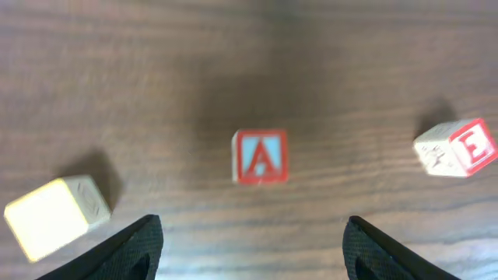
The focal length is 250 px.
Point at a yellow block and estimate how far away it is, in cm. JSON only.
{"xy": [54, 214], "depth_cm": 12.8}
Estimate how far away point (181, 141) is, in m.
0.169
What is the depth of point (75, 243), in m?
0.155
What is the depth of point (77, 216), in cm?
12.9
